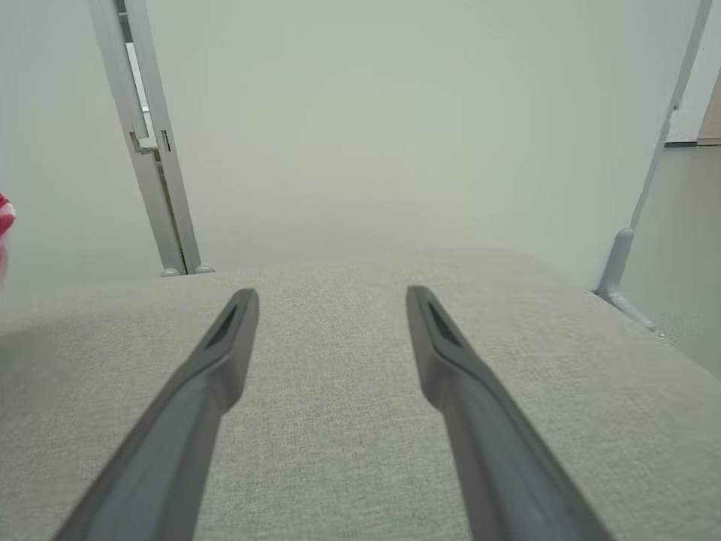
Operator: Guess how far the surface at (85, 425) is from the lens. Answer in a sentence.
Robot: In camera coordinates, the surface at (85, 425) has a depth of 22.4cm.
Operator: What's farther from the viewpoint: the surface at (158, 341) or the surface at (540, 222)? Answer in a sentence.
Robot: Of the surface at (158, 341) and the surface at (540, 222), the one sitting further away is the surface at (540, 222).
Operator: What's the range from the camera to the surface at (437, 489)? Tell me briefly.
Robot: The depth of the surface at (437, 489) is 20.8cm.
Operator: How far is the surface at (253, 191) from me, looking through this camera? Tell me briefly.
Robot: The depth of the surface at (253, 191) is 67.7cm.
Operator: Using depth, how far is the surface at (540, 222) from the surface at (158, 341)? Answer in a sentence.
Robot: From the surface at (540, 222) to the surface at (158, 341) it is 78.8cm.
